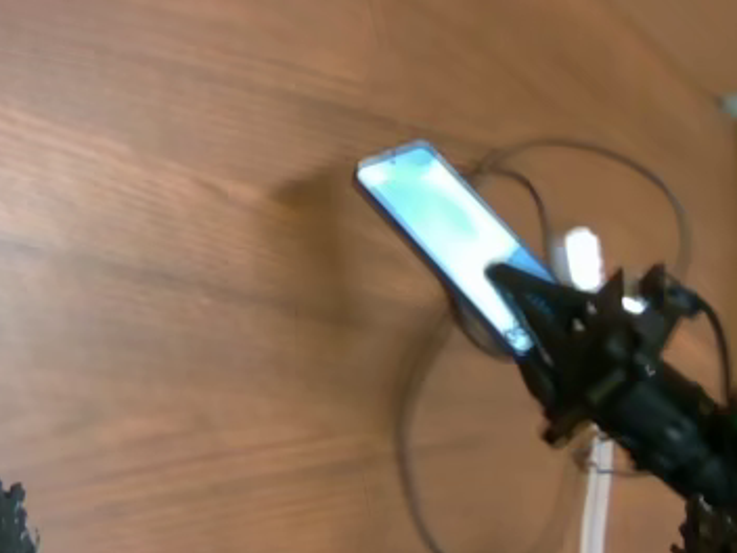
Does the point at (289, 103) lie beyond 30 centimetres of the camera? yep
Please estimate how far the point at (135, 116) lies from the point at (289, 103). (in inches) 4.8
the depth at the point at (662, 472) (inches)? 15.1
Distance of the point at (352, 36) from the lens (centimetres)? 54.9
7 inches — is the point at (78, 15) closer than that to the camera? nope
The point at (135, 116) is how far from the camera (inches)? 16.6
